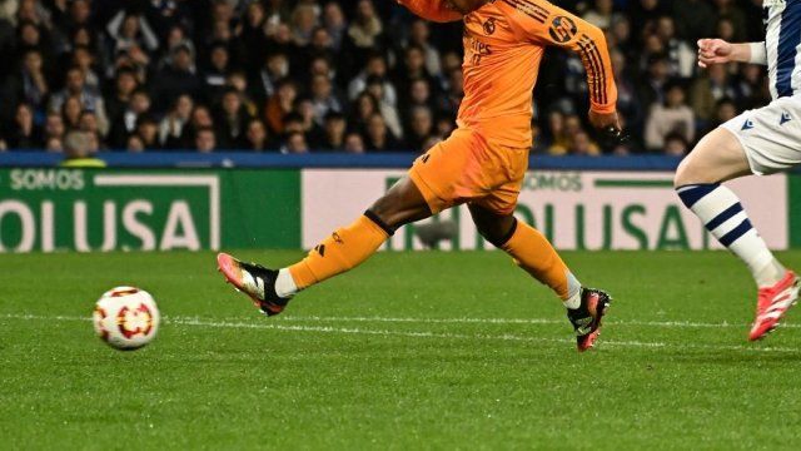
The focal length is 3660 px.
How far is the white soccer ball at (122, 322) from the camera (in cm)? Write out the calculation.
Endpoints: (92, 318), (160, 318)
True span ~ 29.0 cm
Span in pixels = 160 - 92 = 68 px
Depth = focal length * true span / span in pixels = 3660 * 29.0 / 68 = 1560.9 cm
